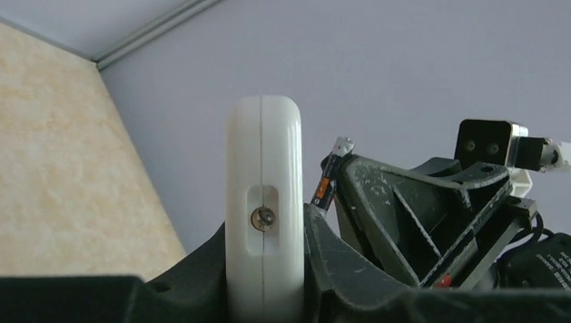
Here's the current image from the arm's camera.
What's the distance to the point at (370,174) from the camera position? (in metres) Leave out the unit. 0.20
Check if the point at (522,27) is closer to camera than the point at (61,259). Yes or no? No.
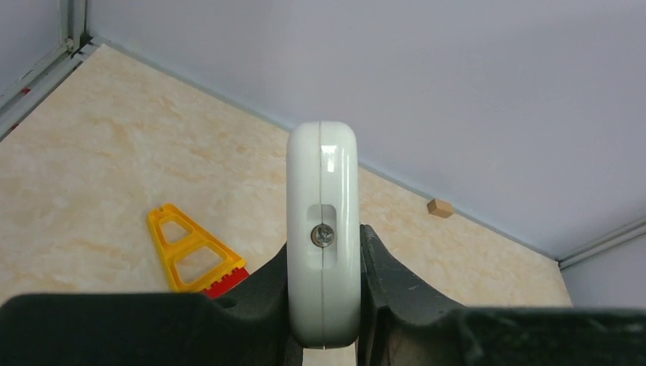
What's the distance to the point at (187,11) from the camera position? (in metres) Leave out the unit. 0.58
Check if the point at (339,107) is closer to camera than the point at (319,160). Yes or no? No.
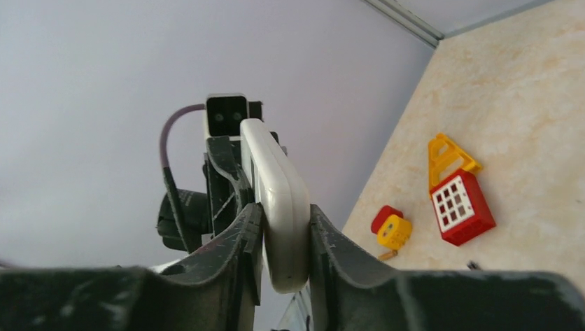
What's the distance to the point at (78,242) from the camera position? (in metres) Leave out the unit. 0.73
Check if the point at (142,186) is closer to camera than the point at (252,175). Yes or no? No.
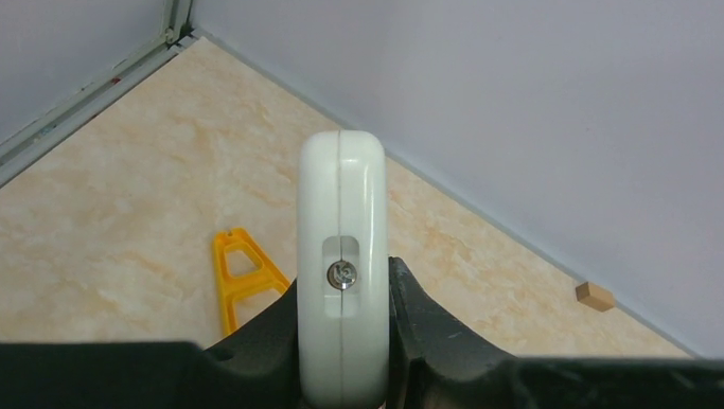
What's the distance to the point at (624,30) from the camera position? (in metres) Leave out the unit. 0.50
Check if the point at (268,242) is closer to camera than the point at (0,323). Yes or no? No.
